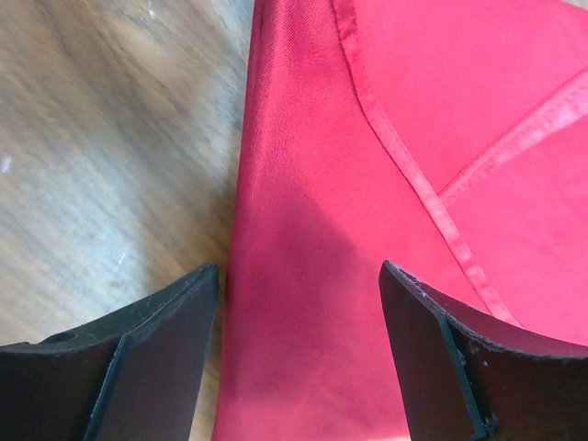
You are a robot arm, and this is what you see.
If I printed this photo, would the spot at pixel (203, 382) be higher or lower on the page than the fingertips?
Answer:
Lower.
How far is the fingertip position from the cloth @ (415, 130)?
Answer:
Roughly 8.7 cm.
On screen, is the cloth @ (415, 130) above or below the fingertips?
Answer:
Above.
